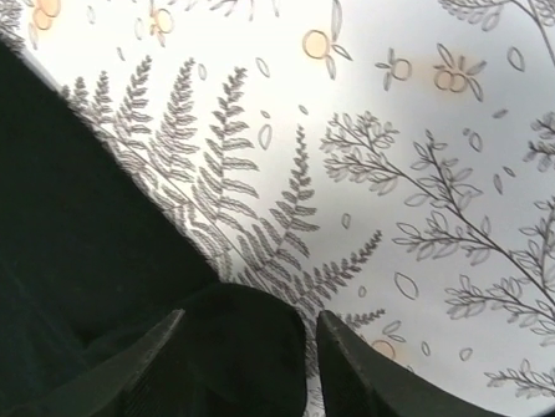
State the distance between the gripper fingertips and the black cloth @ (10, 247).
Approximately 5.0in.
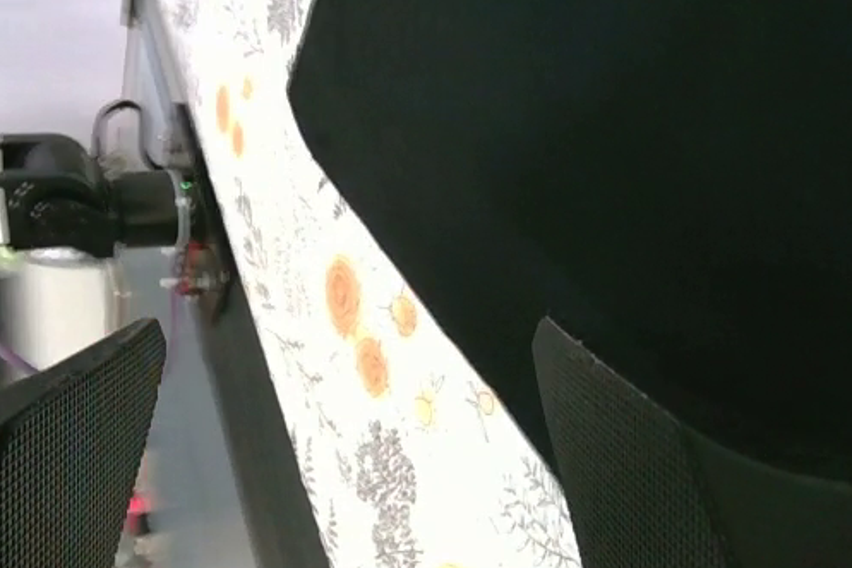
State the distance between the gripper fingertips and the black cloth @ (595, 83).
Approximately 3.6in.
